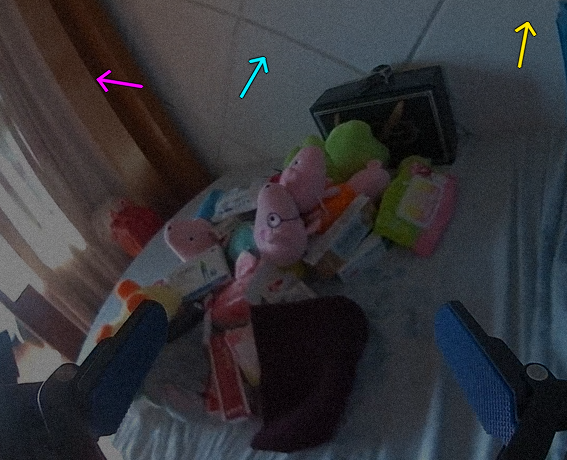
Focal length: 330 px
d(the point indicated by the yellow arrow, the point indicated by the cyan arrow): 0.613 m
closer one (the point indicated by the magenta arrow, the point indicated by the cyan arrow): the point indicated by the cyan arrow
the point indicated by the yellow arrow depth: 0.372 m
